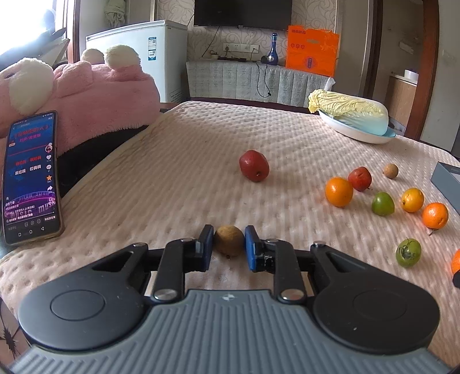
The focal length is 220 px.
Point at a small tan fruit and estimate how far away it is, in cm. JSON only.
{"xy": [390, 171], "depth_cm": 26.4}
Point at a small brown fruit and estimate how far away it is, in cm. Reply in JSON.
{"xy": [229, 240], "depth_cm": 14.5}
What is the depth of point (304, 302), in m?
0.056
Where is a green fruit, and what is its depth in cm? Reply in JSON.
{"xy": [383, 203], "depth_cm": 19.1}
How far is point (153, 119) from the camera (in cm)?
33.7
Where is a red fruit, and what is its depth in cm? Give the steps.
Position in the image: (254, 166)
Opposite edges: (242, 154), (266, 178)
Span in pixels = √((266 - 242)² + (178 - 154)²) = 34 px
Real span ≈ 3.7 cm
Depth = focal length · real span / span in pixels = 220 · 3.7 / 34 = 23.9 cm
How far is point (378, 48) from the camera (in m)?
2.294
